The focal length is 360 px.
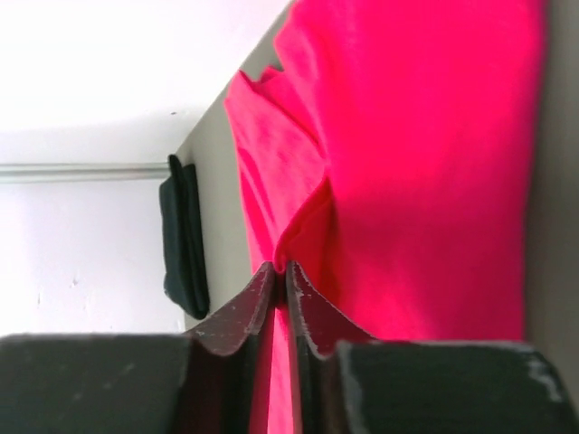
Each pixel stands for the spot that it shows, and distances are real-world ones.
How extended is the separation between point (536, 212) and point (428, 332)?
0.06 meters

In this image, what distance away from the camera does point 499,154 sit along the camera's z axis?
0.363 feet

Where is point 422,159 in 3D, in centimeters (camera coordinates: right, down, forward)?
(4.9, -2.2, 12.9)

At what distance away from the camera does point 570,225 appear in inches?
3.85

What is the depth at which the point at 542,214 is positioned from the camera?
104mm

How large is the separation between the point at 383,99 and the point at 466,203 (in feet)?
0.17

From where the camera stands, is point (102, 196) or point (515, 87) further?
point (102, 196)

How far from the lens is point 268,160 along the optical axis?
0.23m

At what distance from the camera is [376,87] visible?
0.14 meters

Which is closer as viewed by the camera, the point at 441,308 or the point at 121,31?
the point at 441,308

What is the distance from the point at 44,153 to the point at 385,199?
2.150 ft

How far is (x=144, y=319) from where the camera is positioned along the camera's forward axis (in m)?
0.74

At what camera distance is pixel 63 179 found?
67.8cm

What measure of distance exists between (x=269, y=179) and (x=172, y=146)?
0.42 m

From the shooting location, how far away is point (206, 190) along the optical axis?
0.46 metres

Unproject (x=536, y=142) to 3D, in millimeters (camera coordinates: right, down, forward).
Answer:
(74, -23, 104)

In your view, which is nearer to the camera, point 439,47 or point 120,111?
point 439,47

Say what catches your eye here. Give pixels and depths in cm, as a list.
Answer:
- red cloth (303, 235): 15.7 cm
